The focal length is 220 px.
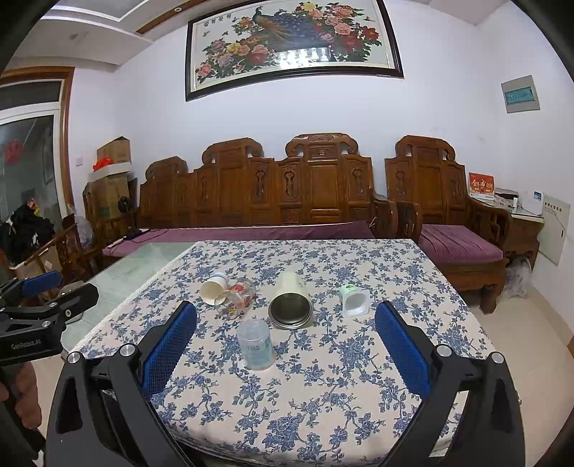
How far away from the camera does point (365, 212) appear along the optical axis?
57.64 inches

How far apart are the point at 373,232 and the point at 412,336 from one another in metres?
1.303

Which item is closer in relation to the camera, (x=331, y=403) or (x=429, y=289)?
(x=331, y=403)

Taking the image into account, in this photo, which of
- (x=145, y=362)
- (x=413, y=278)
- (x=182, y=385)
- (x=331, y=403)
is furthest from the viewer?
(x=413, y=278)

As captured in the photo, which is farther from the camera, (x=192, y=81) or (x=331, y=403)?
(x=192, y=81)

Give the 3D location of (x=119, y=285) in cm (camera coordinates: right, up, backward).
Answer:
(-63.2, -16.4, -65.6)

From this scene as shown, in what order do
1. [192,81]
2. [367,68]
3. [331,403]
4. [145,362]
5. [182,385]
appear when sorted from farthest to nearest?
[192,81], [367,68], [182,385], [331,403], [145,362]

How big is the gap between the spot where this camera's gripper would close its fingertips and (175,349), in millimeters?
70

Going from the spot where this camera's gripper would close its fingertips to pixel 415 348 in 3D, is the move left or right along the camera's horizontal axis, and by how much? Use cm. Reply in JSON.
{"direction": "right", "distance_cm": 5.1}

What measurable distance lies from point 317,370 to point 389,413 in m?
0.150

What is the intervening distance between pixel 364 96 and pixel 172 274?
65.07 inches

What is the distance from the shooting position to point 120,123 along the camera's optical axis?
1.712m

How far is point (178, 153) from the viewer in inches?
67.44

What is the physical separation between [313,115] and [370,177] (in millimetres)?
615

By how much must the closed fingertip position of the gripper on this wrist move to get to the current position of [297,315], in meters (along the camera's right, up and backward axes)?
(0.026, -0.125, -0.340)

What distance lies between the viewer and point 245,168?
5.282 ft

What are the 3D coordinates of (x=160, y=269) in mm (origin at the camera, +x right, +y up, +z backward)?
(-493, -107, -767)

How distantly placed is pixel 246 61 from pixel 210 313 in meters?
1.843

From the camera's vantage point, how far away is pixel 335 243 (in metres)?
0.877

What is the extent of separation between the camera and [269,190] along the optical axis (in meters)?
1.595

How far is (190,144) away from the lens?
166.6 centimetres

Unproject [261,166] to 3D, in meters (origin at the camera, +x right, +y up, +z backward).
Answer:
(-0.180, 0.564, -1.584)

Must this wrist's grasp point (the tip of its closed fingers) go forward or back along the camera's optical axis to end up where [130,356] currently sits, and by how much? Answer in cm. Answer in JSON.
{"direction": "back", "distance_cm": 6.9}

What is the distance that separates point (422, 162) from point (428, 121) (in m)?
0.354

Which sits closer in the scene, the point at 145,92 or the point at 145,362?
the point at 145,362

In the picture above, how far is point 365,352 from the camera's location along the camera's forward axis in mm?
362

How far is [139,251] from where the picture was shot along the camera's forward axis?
0.993m
